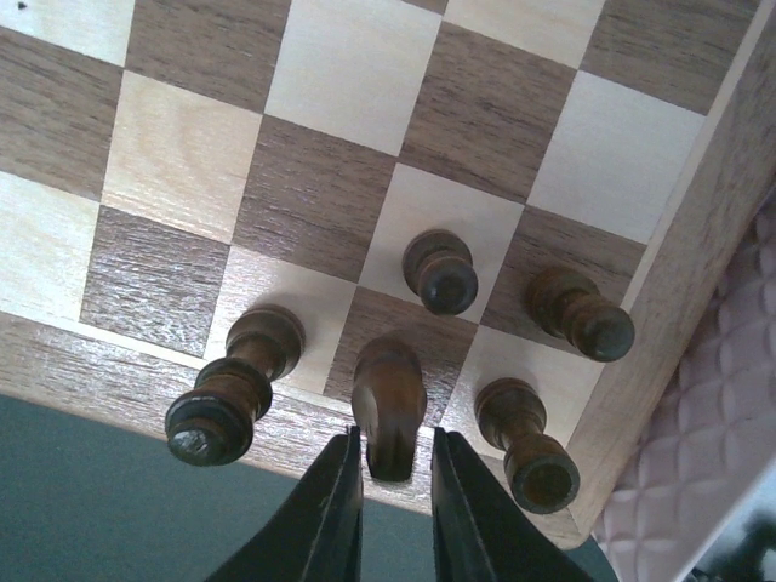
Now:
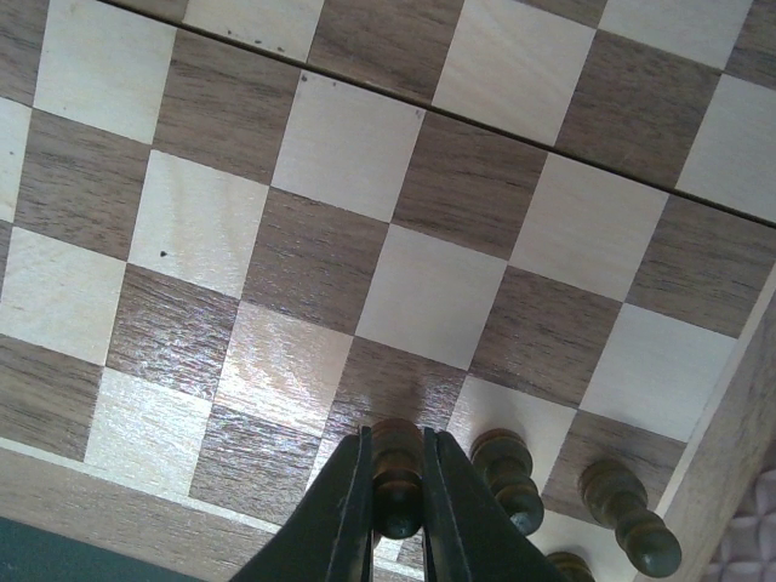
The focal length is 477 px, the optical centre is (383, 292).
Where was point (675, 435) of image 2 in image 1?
[634, 236]
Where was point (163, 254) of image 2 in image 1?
[20, 5]
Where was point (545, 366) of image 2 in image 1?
[487, 151]
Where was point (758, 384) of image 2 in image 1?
[727, 173]
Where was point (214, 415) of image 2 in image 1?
[102, 219]
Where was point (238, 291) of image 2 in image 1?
[120, 57]
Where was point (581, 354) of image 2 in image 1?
[529, 136]
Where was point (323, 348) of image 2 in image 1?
[227, 130]
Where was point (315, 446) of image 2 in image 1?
[224, 255]
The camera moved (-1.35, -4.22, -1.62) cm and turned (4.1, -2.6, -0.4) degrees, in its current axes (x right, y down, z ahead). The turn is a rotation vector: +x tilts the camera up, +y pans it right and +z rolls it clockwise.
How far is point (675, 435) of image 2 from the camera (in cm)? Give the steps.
Match in image 1: (634, 236)
Lens distortion: small
Corrected for the turn = (634, 236) rotated by (-4.1, 2.6, 0.4) degrees = (661, 271)
Shift in y = 271 - 435 = -164 px
Pixels from centre = 271 - 292 = -21 px
Depth = (focal length × move down - pixels from centre × move ahead) / shift = (477 × (-4.22) - (-21) × (-1.62)) / (-164) = (-2012.94 - 34.02) / (-164) = -2046.96 / (-164) = 12.5 cm
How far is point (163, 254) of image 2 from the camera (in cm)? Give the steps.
Match in image 1: (20, 5)
Lens distortion: small
Corrected for the turn = (20, 5) rotated by (-4.1, 2.6, 0.4) degrees = (68, 55)
Shift in y = 55 - 254 = -199 px
Pixels from centre = 55 - 292 = -237 px
Depth = (focal length × move down - pixels from centre × move ahead) / shift = (477 × (-4.22) - (-237) × (-1.62)) / (-199) = (-2012.94 - 383.94) / (-199) = -2396.88 / (-199) = 12.0 cm
